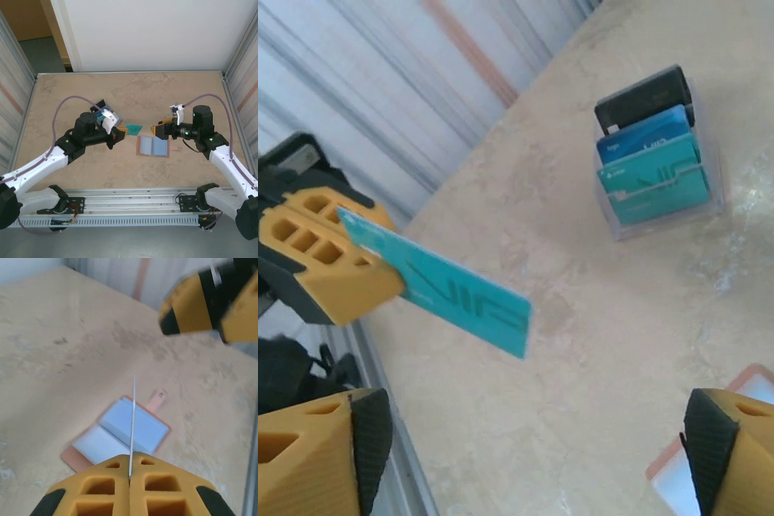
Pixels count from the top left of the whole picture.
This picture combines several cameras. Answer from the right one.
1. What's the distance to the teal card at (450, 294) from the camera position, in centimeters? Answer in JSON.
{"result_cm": 17}
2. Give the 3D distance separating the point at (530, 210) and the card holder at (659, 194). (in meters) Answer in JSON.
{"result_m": 0.19}
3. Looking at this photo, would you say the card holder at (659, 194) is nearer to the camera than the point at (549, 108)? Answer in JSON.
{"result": true}
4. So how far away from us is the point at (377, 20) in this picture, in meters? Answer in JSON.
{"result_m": 0.67}
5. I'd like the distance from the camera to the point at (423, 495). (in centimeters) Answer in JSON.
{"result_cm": 40}
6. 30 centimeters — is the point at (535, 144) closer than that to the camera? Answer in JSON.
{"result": false}
